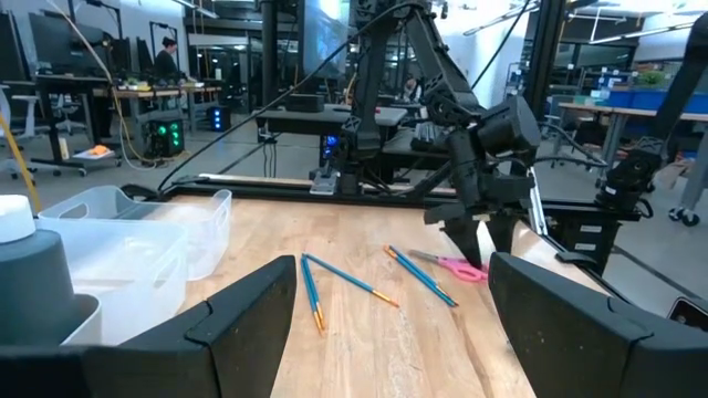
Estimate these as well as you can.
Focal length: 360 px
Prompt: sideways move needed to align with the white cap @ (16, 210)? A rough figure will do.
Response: Roughly 21 cm left for the white cap @ (16, 210).

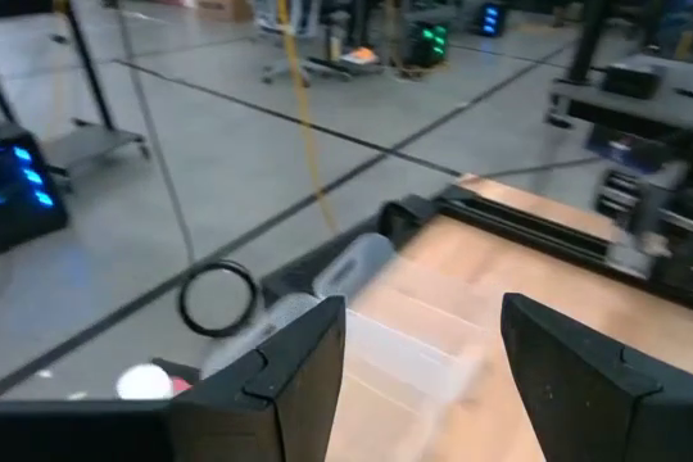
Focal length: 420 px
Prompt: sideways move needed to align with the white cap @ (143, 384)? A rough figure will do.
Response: Roughly 16 cm left for the white cap @ (143, 384).

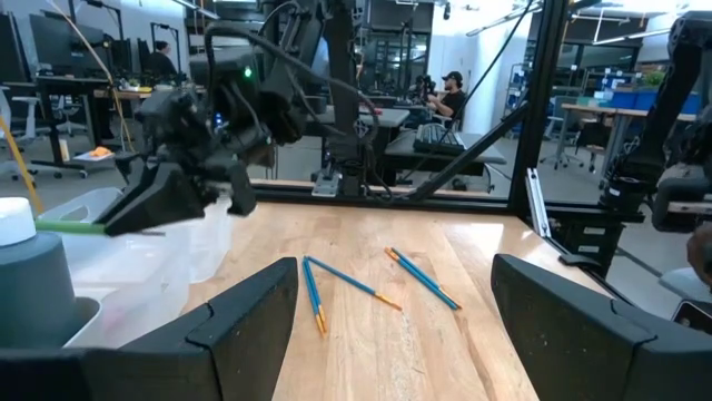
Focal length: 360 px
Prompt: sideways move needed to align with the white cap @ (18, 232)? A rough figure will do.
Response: Roughly 21 cm left for the white cap @ (18, 232).

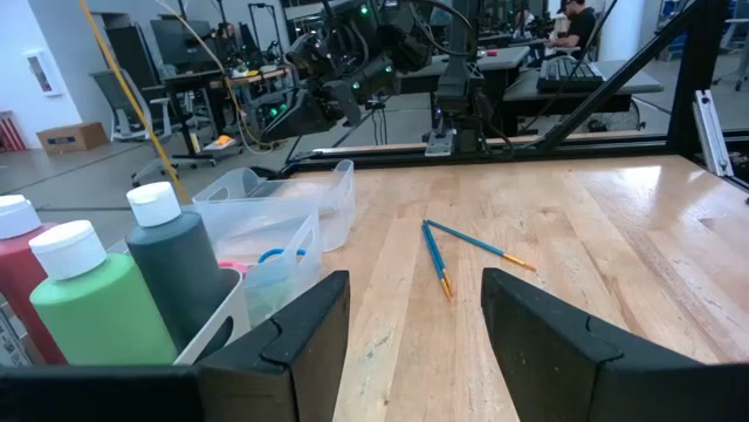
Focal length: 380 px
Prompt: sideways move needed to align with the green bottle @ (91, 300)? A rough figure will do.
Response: Roughly 16 cm left for the green bottle @ (91, 300).

